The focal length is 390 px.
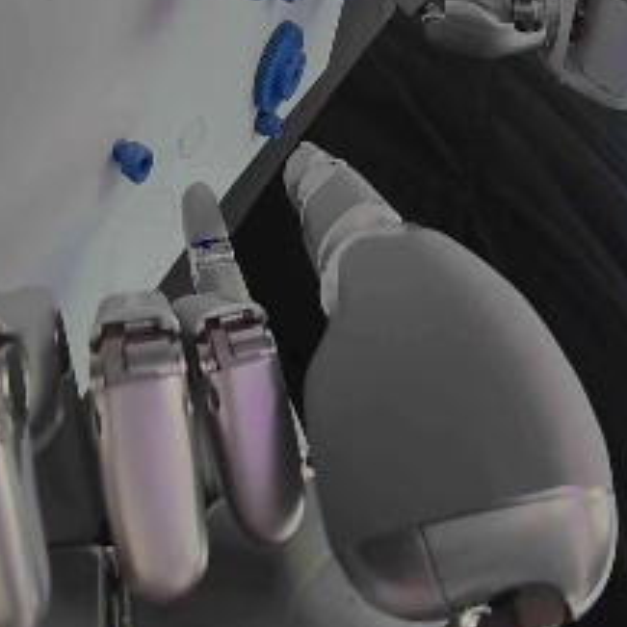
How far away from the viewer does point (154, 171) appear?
20.0 cm

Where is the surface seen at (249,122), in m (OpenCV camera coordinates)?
(-0.052, -0.124, 0.298)

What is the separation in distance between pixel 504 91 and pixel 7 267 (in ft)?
5.057

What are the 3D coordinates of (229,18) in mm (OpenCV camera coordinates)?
(-47, -128, 184)

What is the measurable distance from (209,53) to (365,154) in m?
0.757

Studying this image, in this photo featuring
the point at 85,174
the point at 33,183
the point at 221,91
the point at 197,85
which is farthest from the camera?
the point at 221,91

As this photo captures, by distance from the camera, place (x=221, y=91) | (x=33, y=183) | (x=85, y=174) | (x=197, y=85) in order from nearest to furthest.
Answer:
(x=33, y=183), (x=85, y=174), (x=197, y=85), (x=221, y=91)

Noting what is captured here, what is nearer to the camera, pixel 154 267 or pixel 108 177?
pixel 108 177

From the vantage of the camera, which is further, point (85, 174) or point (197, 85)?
point (197, 85)

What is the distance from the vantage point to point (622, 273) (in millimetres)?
1015

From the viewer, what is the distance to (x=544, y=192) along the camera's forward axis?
105.2cm

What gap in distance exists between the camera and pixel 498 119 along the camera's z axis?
1139 mm

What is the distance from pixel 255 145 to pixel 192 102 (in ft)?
0.497

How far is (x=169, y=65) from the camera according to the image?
5.92 inches

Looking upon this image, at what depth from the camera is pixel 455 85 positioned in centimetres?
114.7

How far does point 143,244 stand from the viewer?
0.747 feet

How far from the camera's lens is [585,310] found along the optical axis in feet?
2.958

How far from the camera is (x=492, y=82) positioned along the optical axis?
124.2 centimetres

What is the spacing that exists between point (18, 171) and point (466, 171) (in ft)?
3.431

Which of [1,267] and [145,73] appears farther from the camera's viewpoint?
[145,73]

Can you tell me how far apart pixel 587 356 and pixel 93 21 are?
1.079 metres

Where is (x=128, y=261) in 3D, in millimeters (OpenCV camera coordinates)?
(-112, -23, 220)

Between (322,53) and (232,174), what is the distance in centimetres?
16.7
